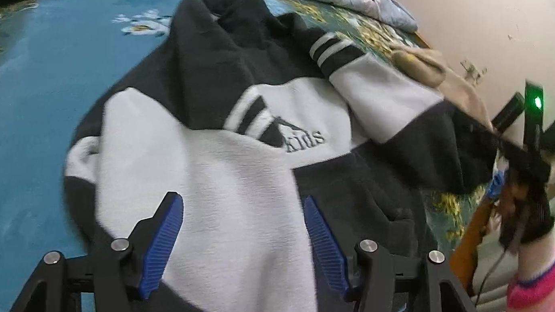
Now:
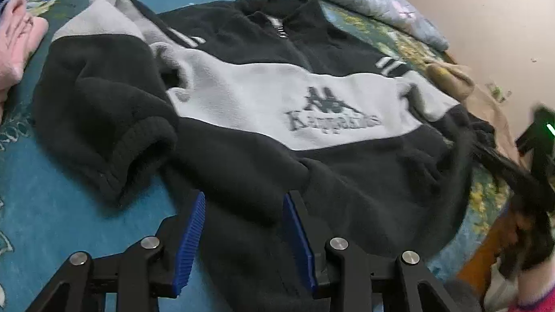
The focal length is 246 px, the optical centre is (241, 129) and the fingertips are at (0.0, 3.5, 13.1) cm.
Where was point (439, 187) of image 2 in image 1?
[390, 211]
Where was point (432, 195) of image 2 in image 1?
[387, 218]
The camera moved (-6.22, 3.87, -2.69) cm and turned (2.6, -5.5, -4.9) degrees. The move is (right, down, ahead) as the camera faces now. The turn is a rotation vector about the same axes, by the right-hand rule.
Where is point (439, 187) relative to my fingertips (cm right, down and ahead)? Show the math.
In image 1: (390, 211)
Lens distortion: large, but it has little effect on this depth
With the camera's turn undone = (390, 211) rotated by (-2.6, 5.5, 4.9) degrees = (419, 244)
Shift in y = 244 - 187 = 57 px
Pixels from centre = 244 - 129 = 115 px
Depth = (focal length · move down - pixels from centre · move ahead) / shift = (246 · 3.87 - 115 · (-2.69)) / 57 = (952.02 - (-309.35)) / 57 = 1261.37 / 57 = 22.1 cm
Right of the camera ≈ 24.0 cm
Down from the camera ≈ 7.1 cm
From the fingertips = (right, down, depth) - fingertips = (24.0, 7.1, 22.1) - (0.0, 3.5, 13.1) = (24.0, 3.6, 9.0) cm
Between the fingers? no
